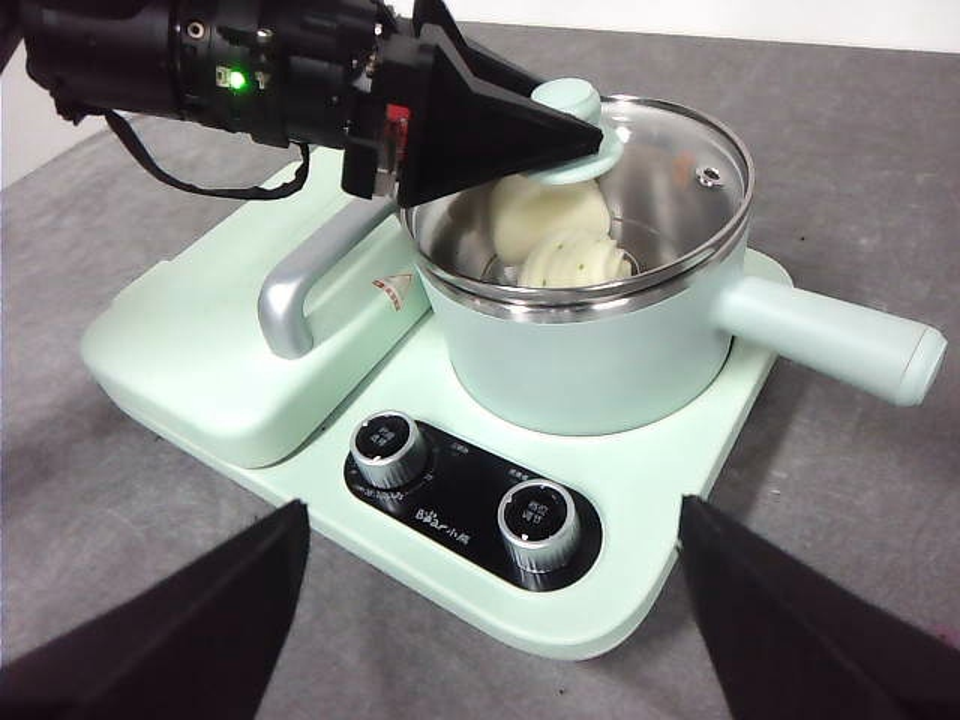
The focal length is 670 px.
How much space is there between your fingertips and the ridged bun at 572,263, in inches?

8.4 inches.

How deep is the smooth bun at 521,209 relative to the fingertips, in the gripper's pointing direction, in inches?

9.7 inches.

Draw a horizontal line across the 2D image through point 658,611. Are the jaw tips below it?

No.

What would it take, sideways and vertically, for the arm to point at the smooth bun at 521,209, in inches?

Right by 0.6 inches, then up by 0.7 inches.

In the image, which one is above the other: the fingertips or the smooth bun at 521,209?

The smooth bun at 521,209.

